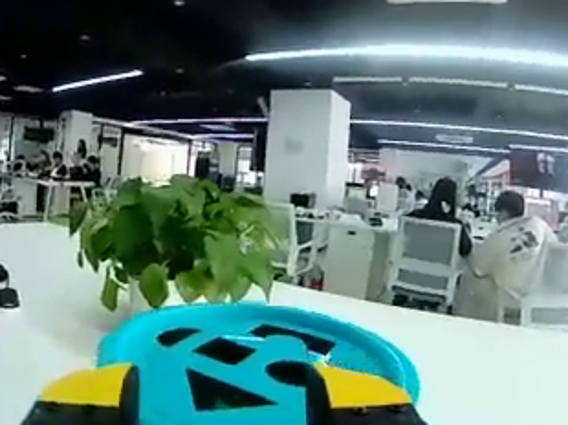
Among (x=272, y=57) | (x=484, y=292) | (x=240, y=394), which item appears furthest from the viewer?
(x=272, y=57)

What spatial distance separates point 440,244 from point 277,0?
2.359 metres

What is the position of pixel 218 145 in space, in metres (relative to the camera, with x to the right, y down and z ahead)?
(-0.900, -0.940, 5.309)

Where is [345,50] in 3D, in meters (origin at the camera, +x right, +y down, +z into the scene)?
(0.683, -1.641, 3.699)

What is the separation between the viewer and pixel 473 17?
2.807m

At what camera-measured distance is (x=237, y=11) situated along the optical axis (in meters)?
3.213

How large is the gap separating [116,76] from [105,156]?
4.196 feet

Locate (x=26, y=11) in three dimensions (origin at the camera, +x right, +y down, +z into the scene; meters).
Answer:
(-2.511, -2.061, 2.860)

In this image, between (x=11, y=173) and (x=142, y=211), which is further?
(x=11, y=173)

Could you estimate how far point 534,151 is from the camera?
2750 mm

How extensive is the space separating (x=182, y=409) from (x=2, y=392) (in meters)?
0.398

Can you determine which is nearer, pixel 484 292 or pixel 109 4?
pixel 484 292

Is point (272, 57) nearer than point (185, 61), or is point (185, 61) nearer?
point (272, 57)

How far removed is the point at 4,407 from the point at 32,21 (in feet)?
13.902

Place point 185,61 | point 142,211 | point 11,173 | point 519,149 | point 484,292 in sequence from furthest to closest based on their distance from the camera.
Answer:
point 11,173 → point 185,61 → point 519,149 → point 484,292 → point 142,211

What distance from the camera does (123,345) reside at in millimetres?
215

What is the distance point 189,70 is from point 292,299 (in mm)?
4437

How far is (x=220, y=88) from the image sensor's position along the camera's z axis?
5256mm

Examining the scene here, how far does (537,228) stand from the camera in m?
2.064

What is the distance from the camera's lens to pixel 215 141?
530.7 cm

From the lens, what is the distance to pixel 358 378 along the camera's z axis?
10.8 centimetres

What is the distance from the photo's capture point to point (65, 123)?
5067 mm

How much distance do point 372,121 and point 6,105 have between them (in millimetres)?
5870
